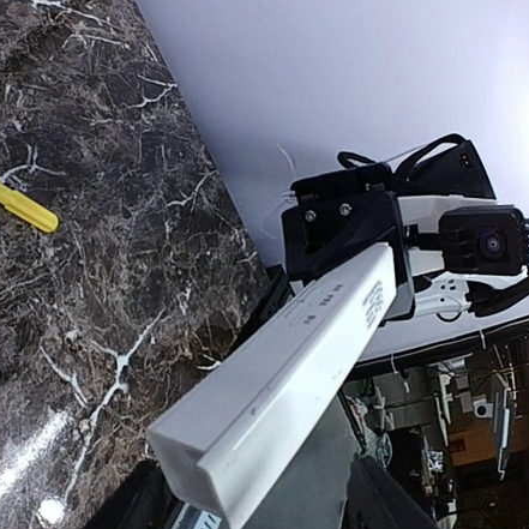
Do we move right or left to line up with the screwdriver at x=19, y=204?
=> left
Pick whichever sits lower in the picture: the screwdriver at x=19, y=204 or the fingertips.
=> The fingertips are lower in the picture.
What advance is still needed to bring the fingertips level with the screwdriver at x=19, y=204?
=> Estimated 25.3cm.
